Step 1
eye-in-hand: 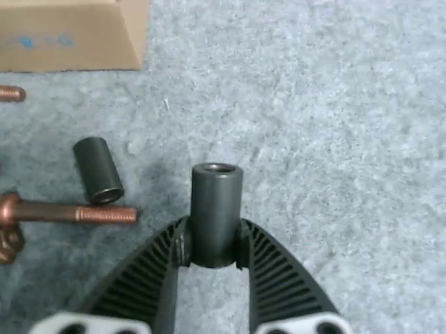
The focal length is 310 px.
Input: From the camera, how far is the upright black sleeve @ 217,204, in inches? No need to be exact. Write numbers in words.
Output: Four inches
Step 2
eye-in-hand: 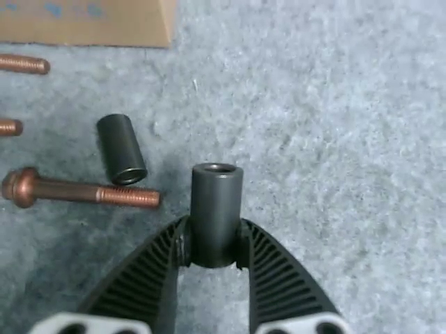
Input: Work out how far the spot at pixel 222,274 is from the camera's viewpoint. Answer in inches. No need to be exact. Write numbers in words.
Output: Six inches
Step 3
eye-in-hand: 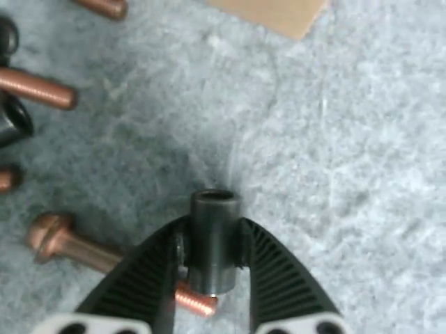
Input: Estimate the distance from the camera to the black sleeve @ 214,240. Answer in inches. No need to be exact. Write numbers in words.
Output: Four inches
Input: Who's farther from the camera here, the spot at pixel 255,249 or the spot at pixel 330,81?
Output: The spot at pixel 330,81
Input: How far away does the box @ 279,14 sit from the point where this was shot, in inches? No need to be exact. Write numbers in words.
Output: Five inches
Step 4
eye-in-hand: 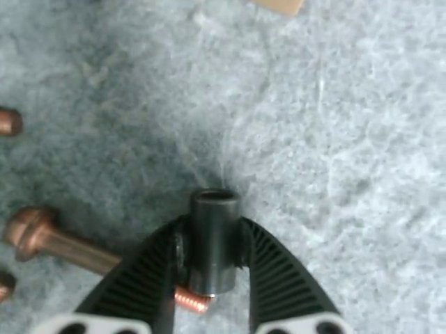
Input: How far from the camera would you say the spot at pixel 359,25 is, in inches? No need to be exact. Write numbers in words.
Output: Five inches
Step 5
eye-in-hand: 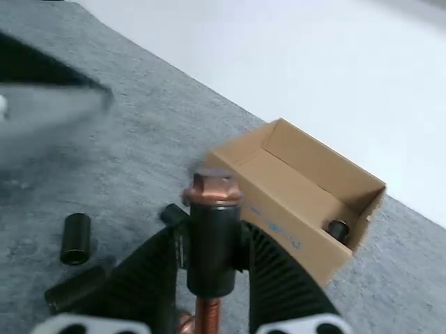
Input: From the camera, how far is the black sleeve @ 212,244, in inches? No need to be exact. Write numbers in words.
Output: Four inches
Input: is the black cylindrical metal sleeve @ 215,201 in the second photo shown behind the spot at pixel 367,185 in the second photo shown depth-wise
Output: No
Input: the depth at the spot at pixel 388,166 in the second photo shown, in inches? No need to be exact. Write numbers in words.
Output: Seven inches
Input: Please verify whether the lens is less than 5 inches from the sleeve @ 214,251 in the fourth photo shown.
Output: Yes
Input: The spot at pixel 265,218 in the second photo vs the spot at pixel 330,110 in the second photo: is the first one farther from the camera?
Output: No
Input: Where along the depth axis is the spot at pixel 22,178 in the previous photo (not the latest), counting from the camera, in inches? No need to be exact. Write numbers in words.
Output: Five inches
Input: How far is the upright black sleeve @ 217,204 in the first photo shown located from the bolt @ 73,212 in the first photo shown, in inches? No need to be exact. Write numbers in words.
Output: Four inches
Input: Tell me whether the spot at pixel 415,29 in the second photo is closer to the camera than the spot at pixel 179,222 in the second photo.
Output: No
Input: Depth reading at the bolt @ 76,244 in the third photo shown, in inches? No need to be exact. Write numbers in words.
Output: Five inches
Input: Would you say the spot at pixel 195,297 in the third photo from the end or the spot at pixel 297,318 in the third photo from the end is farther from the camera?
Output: The spot at pixel 195,297 in the third photo from the end
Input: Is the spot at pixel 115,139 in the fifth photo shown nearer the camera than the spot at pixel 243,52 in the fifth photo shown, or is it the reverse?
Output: The spot at pixel 115,139 in the fifth photo shown
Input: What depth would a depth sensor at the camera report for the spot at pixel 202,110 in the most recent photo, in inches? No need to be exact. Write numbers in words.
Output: Eighteen inches
